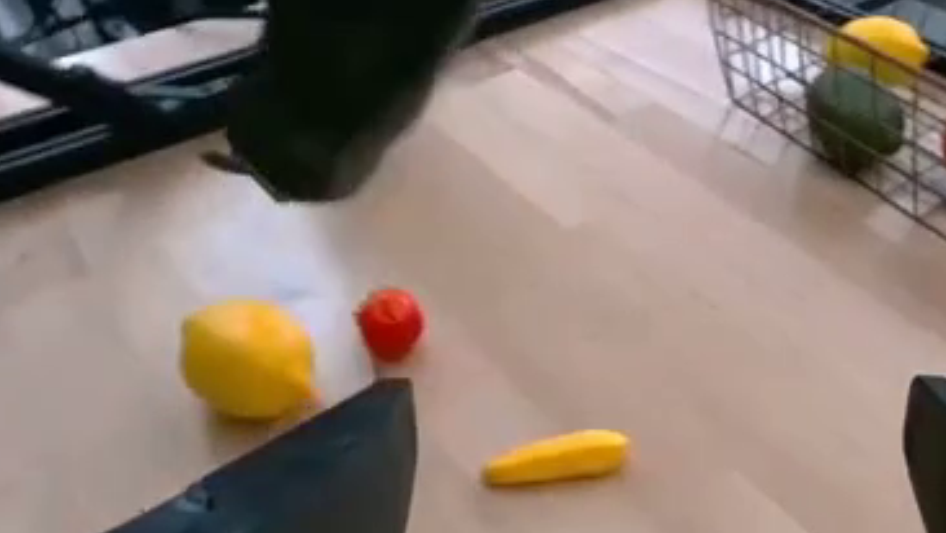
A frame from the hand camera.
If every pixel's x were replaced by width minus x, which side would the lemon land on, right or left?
Right

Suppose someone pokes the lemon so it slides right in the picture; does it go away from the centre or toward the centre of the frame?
Toward the centre

